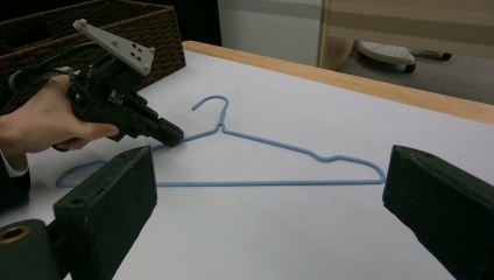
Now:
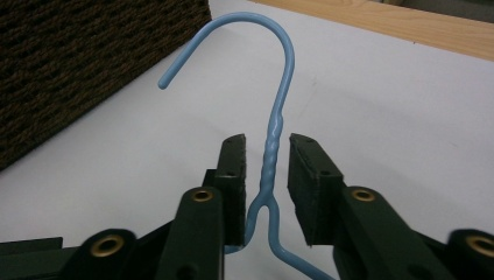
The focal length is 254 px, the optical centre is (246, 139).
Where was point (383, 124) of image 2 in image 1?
[265, 103]
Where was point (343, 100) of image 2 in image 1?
[249, 96]
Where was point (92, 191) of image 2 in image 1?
hidden
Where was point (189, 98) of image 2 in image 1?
[171, 97]
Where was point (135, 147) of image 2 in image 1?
hidden
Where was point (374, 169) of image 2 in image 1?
[256, 117]
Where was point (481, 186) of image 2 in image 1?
[297, 120]
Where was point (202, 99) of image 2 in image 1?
[178, 97]
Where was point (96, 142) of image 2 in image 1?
hidden
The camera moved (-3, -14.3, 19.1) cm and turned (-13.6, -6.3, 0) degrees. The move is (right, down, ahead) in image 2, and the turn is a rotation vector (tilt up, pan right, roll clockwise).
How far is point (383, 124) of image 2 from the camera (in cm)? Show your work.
In image 1: (265, 103)
Lens distortion: small
Corrected for the turn = (265, 103) rotated by (13.6, 6.3, 0) degrees = (296, 37)
Shift in x = 296 - 383 = -87 px
Pixels from centre = 296 - 246 = 50 px
Depth = (focal length × move right - pixels from centre × move ahead) / shift = (254 × (-3) - 50 × 19.1) / (-87) = (-762 - 955) / (-87) = -1717 / (-87) = 19.7 cm
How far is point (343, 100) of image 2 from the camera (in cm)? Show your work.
In image 1: (249, 96)
Lens distortion: small
Corrected for the turn = (249, 96) rotated by (13.6, 6.3, 0) degrees = (278, 29)
Shift in y = 29 - 100 = -71 px
Pixels from centre = 29 - 139 = -110 px
Depth = (focal length × move down - pixels from centre × move ahead) / shift = (254 × (-14.3) - (-110) × 19.1) / (-71) = (-3632.2 - (-2101)) / (-71) = -1531.2 / (-71) = 21.6 cm
